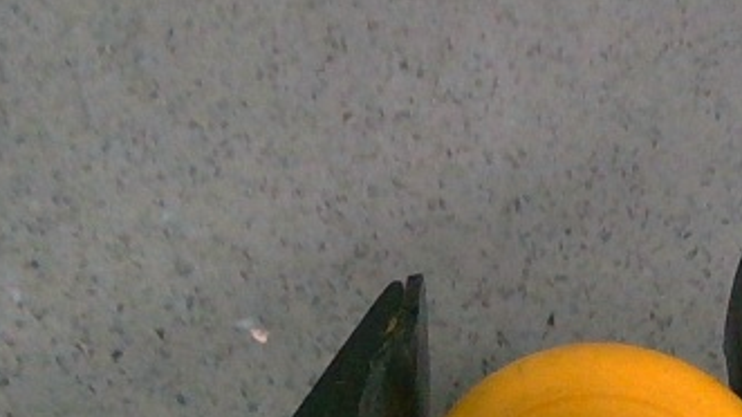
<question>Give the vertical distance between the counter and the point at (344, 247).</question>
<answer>0.0 inches</answer>
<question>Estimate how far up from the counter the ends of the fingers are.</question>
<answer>4.4 inches</answer>
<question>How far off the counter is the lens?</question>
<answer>8.2 inches</answer>
